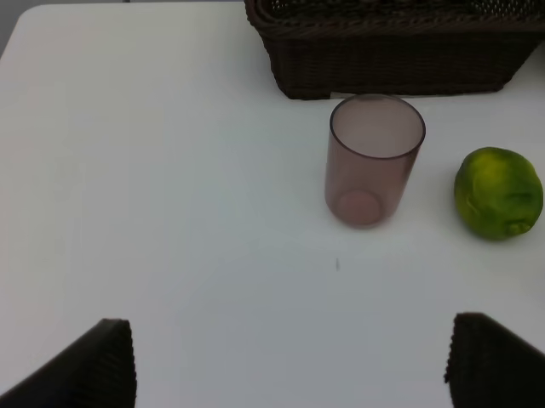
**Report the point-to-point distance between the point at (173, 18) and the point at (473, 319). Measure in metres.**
About 0.587 meters.

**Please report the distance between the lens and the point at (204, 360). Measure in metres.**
About 0.368 meters.

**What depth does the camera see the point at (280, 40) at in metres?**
About 0.454 meters.

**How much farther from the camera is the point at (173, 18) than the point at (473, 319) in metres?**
About 0.506 meters.

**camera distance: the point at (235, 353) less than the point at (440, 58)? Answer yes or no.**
Yes.

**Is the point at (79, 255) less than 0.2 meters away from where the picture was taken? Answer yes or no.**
No.

